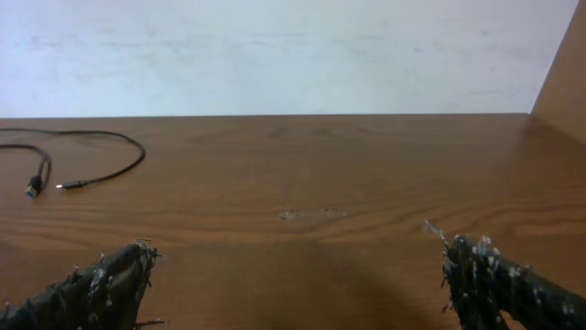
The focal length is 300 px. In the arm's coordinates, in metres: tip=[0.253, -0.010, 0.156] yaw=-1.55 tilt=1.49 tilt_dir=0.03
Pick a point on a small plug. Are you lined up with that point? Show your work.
Small plug: at (35, 183)
Spot straight below the gripper: below the image
Error right in the image ≈ -0.337 m
Error up in the image ≈ 0.253 m
Image right, in the arm's axes = (cos(yaw), sin(yaw)) = (cos(-1.55), sin(-1.55)) = (0.021, -1.000)
Image up, in the arm's axes = (-sin(yaw), cos(yaw)) = (1.000, 0.021)
Move = error right * image right + error up * image up = -0.337 * (0.021, -1.000) + 0.253 * (1.000, 0.021) = (0.246, 0.342) m
New position = tip + move = (0.253, -0.010) + (0.246, 0.342) = (0.499, 0.332) m
Distance to move = sqrt(0.246^2 + 0.342^2) = 0.421 m
Lined up (within 0.02 m)? 0.421 >= 0.02, so no
